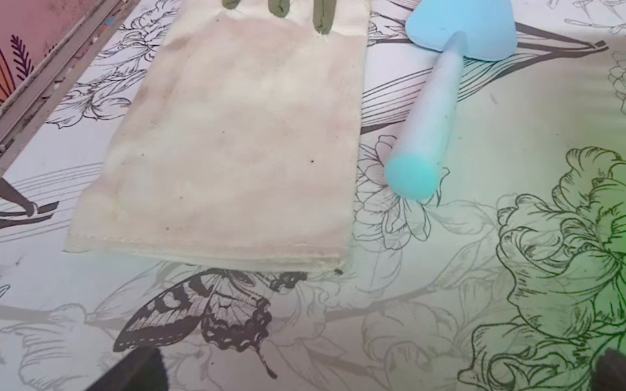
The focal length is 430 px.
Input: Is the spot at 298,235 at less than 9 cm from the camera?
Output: No
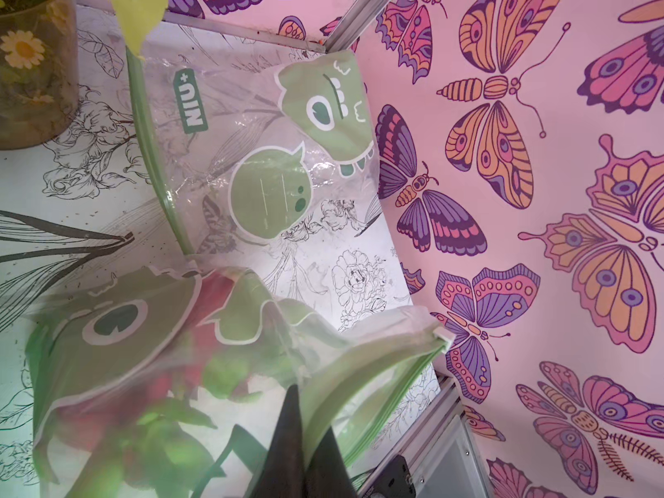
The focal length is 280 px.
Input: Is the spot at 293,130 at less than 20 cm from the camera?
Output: No
